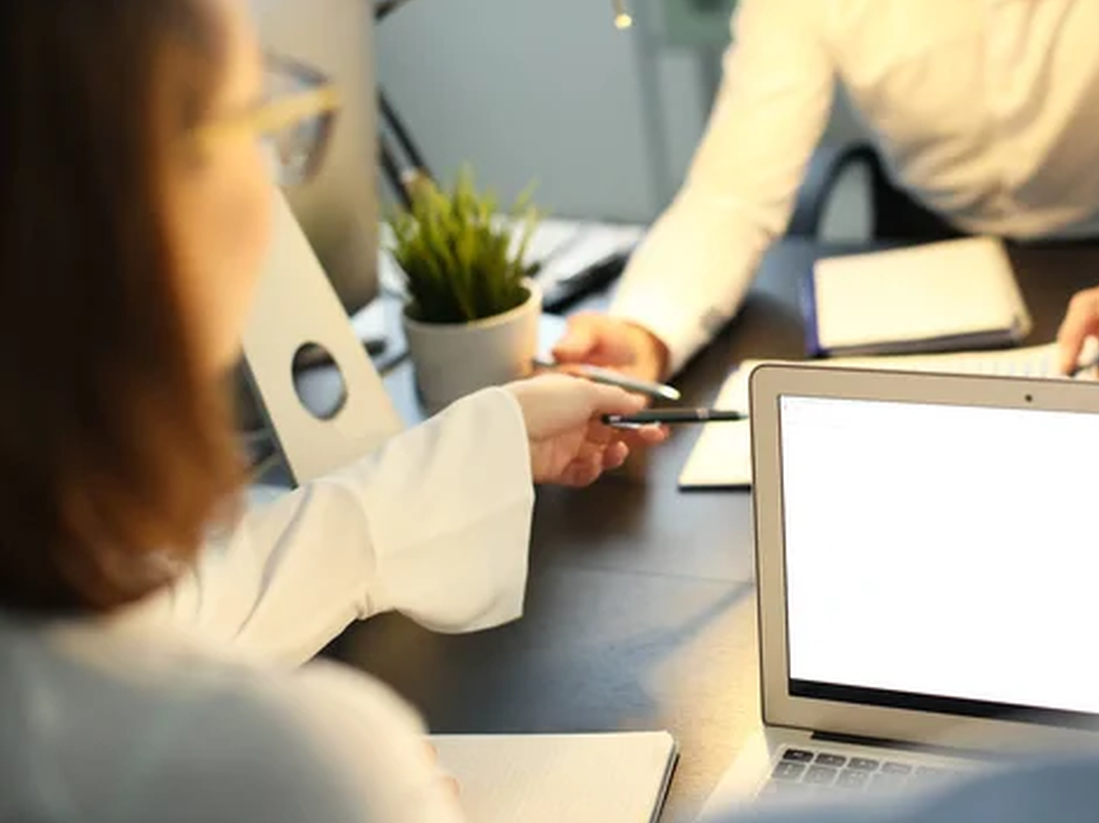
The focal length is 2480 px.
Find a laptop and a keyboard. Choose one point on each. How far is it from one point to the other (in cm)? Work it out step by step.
Laptop: at (1013, 566), depth ≈ 136.1 cm
Keyboard: at (845, 775), depth ≈ 138.4 cm
Difference across the image ≈ 14.9 cm
Depth difference = 138.4 - 136.1 = 2.3 cm
Straight-line distance = √(difference across the image² + depth difference²) = √(14.9² + 2.3²) = 15.1 cm
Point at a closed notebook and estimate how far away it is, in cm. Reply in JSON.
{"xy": [917, 300], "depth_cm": 193.6}
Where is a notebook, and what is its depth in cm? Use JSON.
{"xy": [735, 393], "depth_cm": 184.4}
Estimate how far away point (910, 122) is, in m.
2.281
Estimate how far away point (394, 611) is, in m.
1.588
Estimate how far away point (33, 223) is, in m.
1.025
